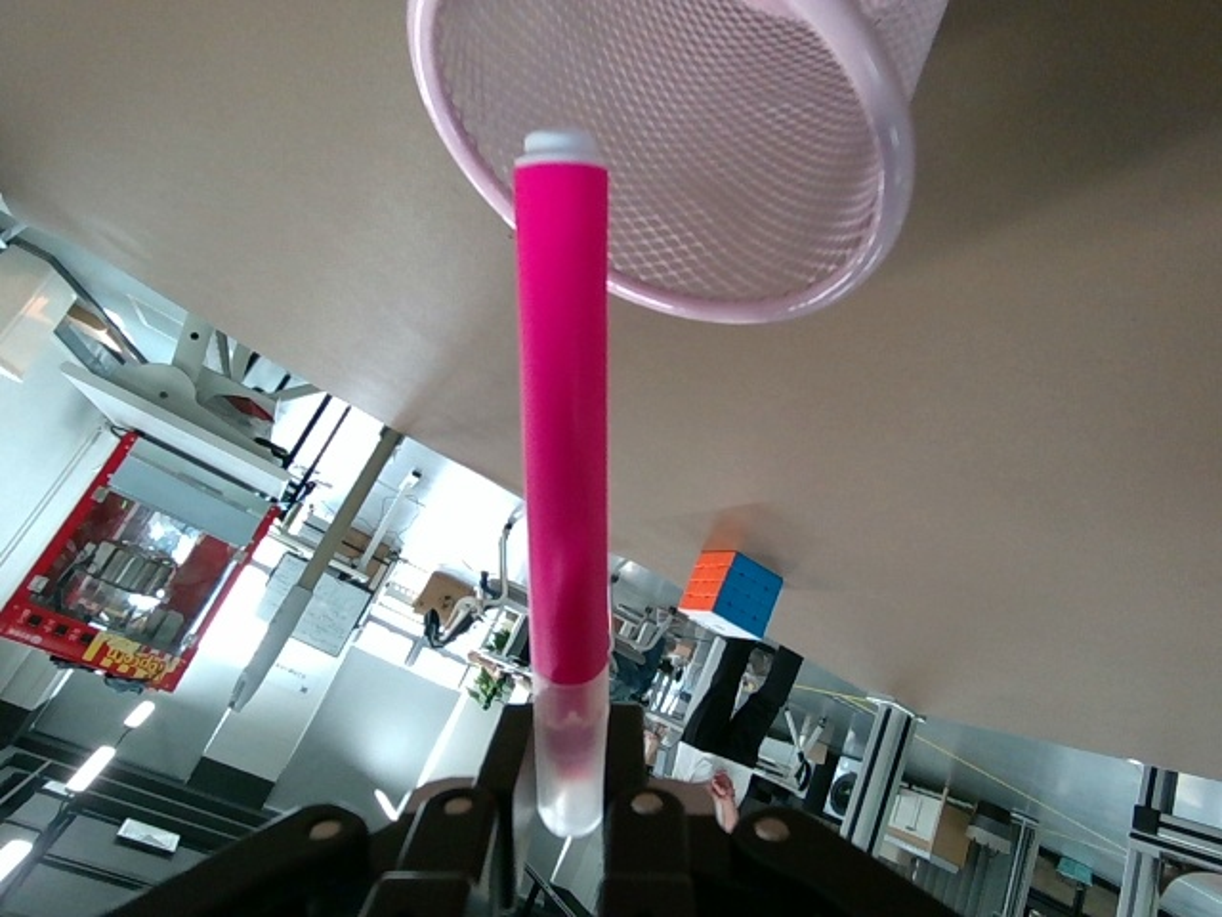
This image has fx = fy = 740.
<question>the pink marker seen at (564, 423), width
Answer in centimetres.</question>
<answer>1.3 centimetres</answer>
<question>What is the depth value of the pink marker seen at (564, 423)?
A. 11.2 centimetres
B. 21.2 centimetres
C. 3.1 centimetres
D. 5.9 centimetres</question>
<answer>A.</answer>
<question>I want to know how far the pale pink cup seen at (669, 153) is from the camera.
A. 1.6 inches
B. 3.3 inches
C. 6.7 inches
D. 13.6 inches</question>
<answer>C.</answer>
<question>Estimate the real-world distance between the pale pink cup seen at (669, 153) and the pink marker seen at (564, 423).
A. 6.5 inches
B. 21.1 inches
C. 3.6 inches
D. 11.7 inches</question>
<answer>C.</answer>
